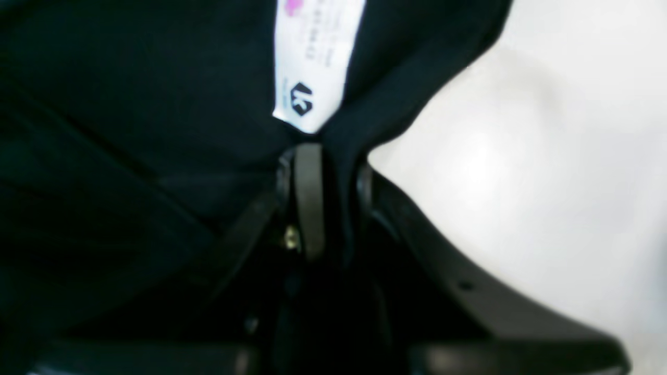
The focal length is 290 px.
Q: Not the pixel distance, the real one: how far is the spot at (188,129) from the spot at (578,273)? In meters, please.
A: 0.202 m.
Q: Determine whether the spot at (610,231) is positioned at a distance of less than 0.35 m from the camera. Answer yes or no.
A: Yes.
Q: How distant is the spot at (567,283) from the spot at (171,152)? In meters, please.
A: 0.203 m.
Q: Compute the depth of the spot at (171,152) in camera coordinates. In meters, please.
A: 0.129 m.
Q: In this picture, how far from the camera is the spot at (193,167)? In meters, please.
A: 0.130 m.
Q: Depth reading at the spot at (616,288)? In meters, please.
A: 0.144 m.
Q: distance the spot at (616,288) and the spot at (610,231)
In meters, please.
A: 0.029 m.
